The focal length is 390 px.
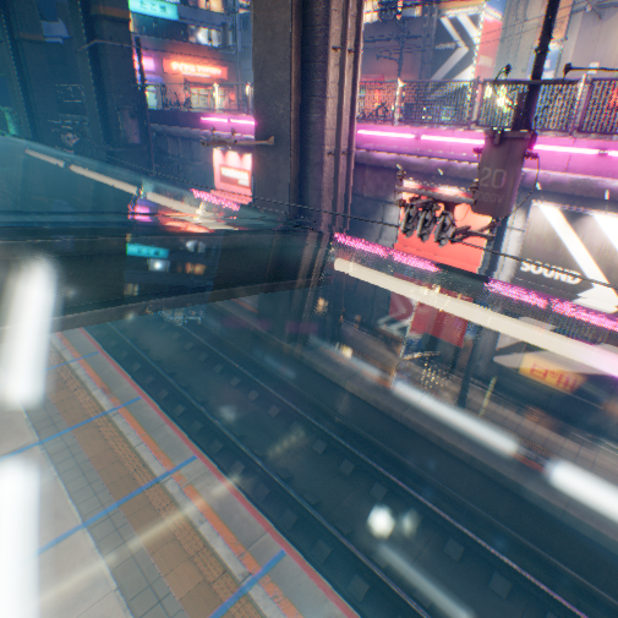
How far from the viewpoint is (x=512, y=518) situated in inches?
354

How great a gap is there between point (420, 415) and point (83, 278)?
10345 millimetres

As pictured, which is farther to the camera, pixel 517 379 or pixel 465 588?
pixel 517 379

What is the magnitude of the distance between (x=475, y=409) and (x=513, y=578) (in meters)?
3.88

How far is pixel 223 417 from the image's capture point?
12.2 m

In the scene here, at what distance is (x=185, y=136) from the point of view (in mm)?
18966

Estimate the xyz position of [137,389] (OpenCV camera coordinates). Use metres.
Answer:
(-4.77, 2.21, 11.39)

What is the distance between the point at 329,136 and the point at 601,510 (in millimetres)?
10837

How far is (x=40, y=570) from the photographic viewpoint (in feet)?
23.4

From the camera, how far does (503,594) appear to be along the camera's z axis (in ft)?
25.9

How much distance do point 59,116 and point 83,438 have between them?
28.6 metres

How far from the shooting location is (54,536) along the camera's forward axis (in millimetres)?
7643

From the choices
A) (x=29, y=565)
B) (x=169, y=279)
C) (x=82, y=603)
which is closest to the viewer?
(x=169, y=279)

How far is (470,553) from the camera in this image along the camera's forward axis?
8.64 meters

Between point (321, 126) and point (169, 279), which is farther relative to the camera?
point (321, 126)

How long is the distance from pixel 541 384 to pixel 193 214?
10570 millimetres

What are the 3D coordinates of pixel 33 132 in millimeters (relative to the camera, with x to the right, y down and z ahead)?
(-19874, -12861, 28642)

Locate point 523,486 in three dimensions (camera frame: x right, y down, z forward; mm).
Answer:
(4779, 3917, 8739)

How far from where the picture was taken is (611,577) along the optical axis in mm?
7805

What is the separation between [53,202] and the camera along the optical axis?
102 ft

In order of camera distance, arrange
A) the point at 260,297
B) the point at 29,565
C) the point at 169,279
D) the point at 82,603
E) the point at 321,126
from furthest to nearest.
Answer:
the point at 260,297 > the point at 321,126 > the point at 29,565 > the point at 82,603 > the point at 169,279

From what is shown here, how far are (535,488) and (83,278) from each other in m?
10.1
